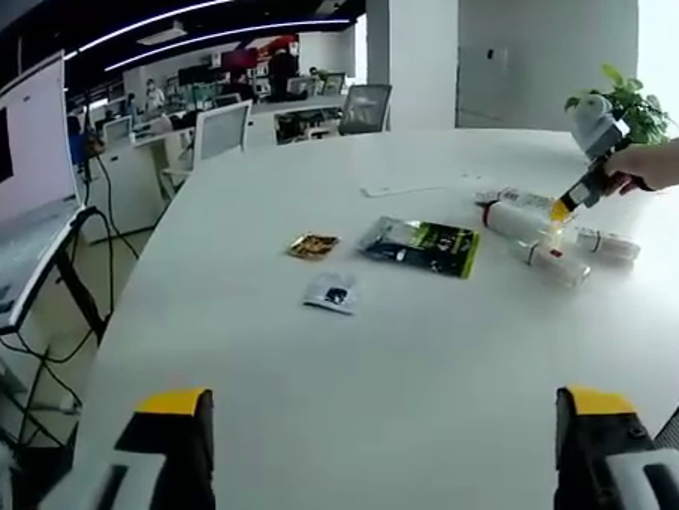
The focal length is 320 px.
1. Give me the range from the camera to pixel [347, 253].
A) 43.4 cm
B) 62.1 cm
A
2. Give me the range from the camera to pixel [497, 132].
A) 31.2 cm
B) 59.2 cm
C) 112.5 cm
C
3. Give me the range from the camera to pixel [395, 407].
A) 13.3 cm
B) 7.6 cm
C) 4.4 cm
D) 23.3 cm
D
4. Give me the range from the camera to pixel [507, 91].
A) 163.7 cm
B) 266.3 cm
B
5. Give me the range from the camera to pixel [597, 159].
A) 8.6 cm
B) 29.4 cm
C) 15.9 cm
B
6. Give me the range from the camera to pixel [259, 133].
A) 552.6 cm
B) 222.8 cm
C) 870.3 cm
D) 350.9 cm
B
